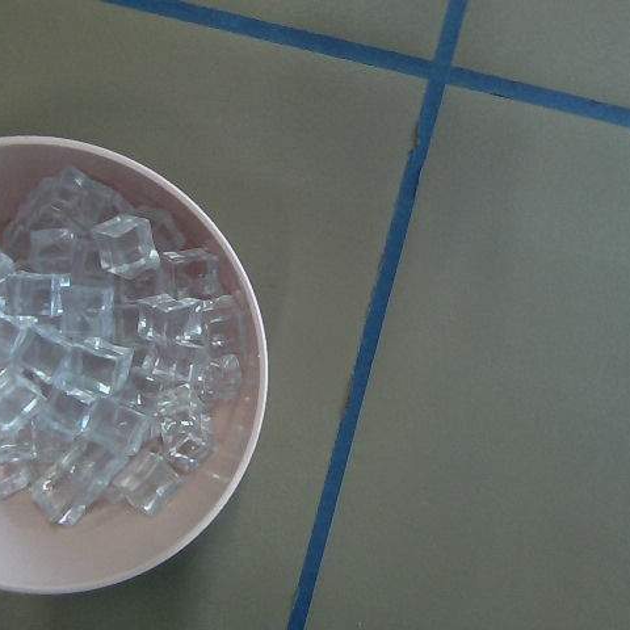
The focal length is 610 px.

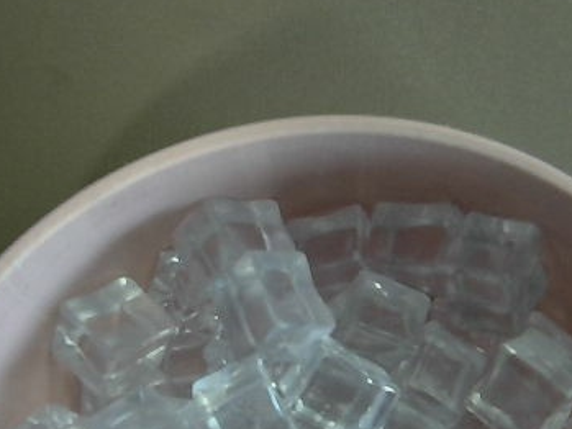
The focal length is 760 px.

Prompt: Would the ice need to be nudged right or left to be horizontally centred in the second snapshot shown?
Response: right

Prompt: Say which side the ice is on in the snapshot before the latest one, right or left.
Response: left

